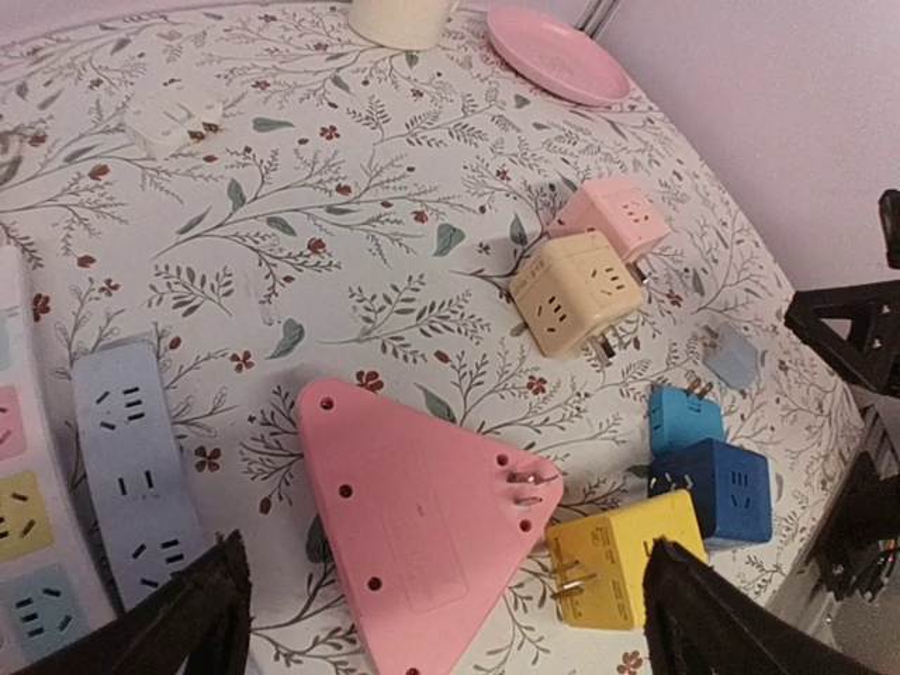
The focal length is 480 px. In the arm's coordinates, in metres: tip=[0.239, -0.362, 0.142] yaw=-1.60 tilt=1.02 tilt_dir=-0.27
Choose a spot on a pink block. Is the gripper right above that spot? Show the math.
Pink block: pixel (429, 533)
Where the gripper would land: (357, 576)
Error right in the picture ≈ 0.030 m
Error up in the picture ≈ 0.020 m
Picture right, in the arm's axes = (cos(yaw), sin(yaw)) = (cos(-1.60), sin(-1.60)) = (-0.029, -1.000)
Picture up, in the arm's axes = (-sin(yaw), cos(yaw)) = (1.000, -0.029)
Move = error right × picture right + error up × picture up = 0.030 × (-0.029, -1.000) + 0.020 × (1.000, -0.029) = (0.019, -0.031) m
Target = tip + move = (0.239, -0.362) + (0.019, -0.031) = (0.258, -0.393) m
Distance to move = √(0.019² + (-0.031)²) = 0.036 m
Lined up (within 0.02 m)? 0.036 ≥ 0.02, so no
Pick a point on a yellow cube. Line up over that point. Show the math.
Yellow cube: pixel (605, 549)
Where the gripper would land: (357, 576)
Error right in the picture ≈ 0.110 m
Error up in the picture ≈ 0.010 m
Picture right, in the arm's axes = (cos(yaw), sin(yaw)) = (cos(-1.60), sin(-1.60)) = (-0.029, -1.000)
Picture up, in the arm's axes = (-sin(yaw), cos(yaw)) = (1.000, -0.029)
Move = error right × picture right + error up × picture up = 0.110 × (-0.029, -1.000) + 0.010 × (1.000, -0.029) = (0.007, -0.110) m
Target = tip + move = (0.239, -0.362) + (0.007, -0.110) = (0.246, -0.472) m
Distance to move = √(0.007² + (-0.110)²) = 0.110 m
Lined up already (within 0.02 m)? 0.110 ≥ 0.02, so no
